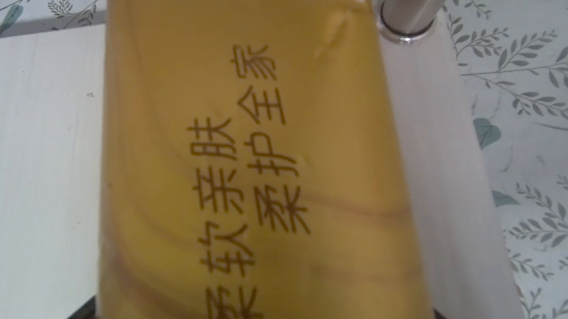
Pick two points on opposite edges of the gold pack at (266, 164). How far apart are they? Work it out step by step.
Physical span ≈ 7.0 cm
Opposite edges: (102, 164), (401, 164)
Span in pixels = 401 - 102 = 299 px
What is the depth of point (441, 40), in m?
0.152
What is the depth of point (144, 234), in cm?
6.1
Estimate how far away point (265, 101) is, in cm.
6.8
